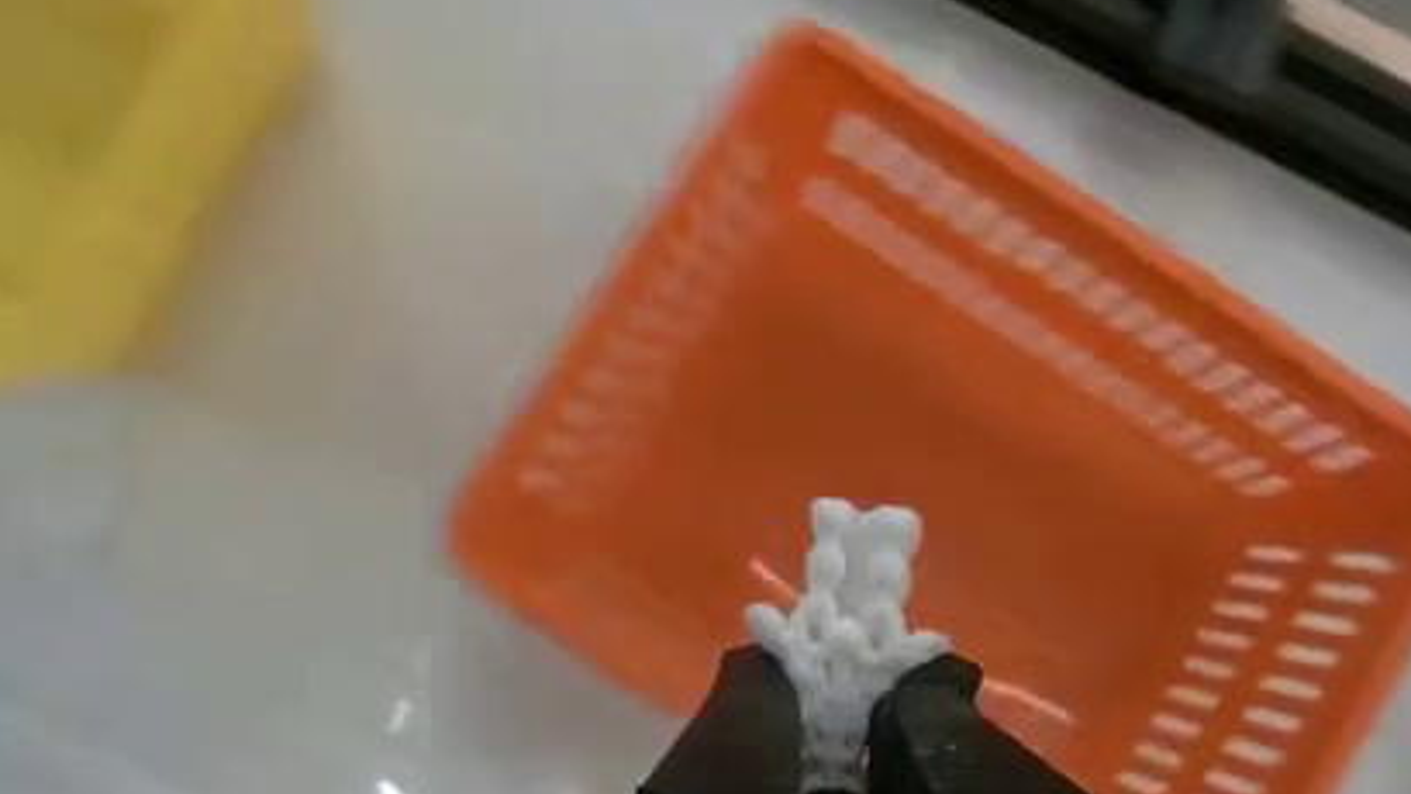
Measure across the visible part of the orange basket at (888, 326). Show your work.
True span ≈ 15.1 cm
Opposite edges: (608, 279), (1346, 758)
Apparent span = √((1346 - 608)² + (758 - 279)²) = 880 px
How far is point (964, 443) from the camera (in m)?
0.248
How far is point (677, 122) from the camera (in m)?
0.251
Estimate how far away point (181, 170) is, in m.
0.209
